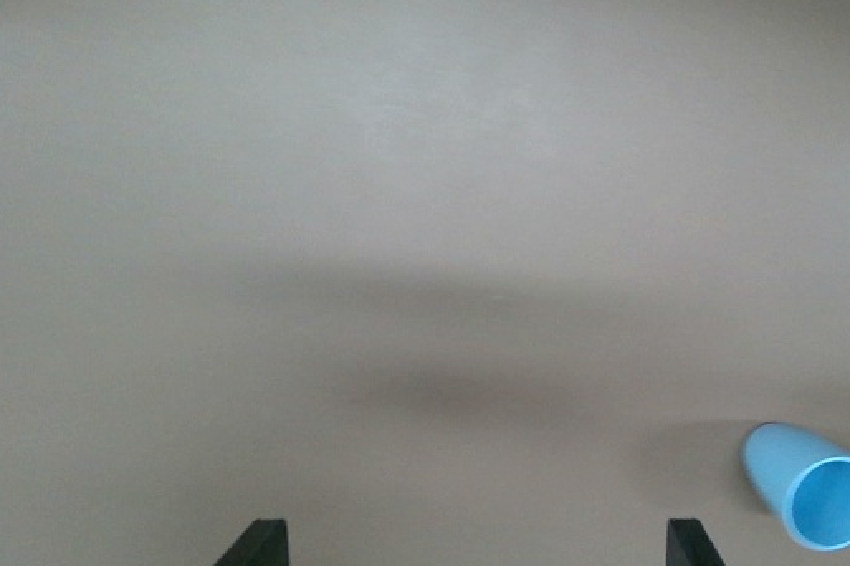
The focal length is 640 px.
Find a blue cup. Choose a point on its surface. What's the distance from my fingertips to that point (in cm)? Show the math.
Where the fingertips would meet: at (479, 532), depth ≈ 16.4 cm
Blue cup: at (824, 494), depth ≈ 54.6 cm
Ahead = object depth - fingertip depth = 54.6 - 16.4 = 38.2 cm
Right of the fingertips ≈ 27.2 cm
Down from the fingertips ≈ 11.2 cm
Total distance = √(ahead² + right² + down²) = √(38.2² + 27.2² + 11.2²) = 48.2 cm
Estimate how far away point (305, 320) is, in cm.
52.6
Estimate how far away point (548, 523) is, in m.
0.586
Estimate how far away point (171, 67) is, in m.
0.477
